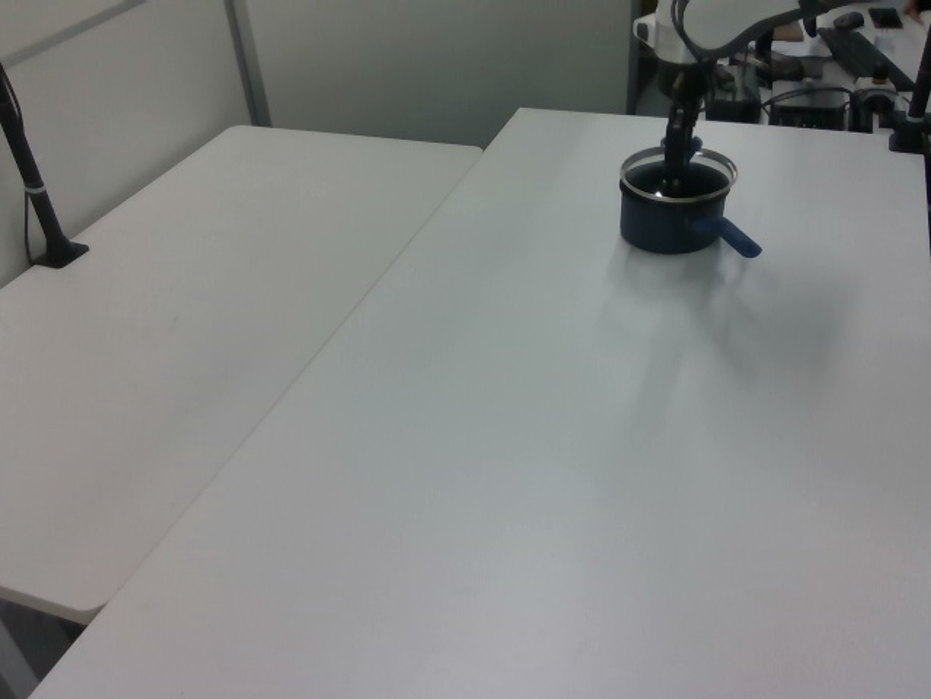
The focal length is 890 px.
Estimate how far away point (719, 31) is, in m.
1.022
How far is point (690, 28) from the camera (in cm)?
104.0
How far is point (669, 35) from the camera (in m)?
1.162
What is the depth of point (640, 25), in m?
1.227
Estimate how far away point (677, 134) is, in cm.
122.7
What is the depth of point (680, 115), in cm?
123.4
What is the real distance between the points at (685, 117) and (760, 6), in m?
0.252
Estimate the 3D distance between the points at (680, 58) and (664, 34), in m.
0.039
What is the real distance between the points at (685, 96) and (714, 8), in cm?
21.1
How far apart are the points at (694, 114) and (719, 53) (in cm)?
20.2
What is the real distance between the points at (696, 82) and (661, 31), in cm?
8.5
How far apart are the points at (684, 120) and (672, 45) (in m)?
0.109
